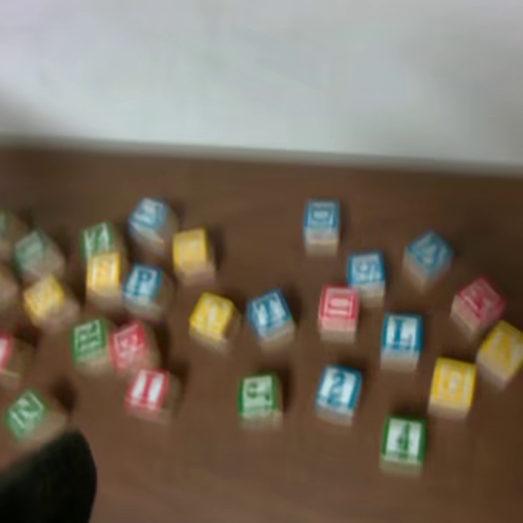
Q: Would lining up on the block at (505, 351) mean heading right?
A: yes
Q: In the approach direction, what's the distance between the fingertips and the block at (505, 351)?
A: around 25.4 cm
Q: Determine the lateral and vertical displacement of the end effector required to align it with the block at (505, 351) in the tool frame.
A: right: 13.3 cm, down: 14.2 cm
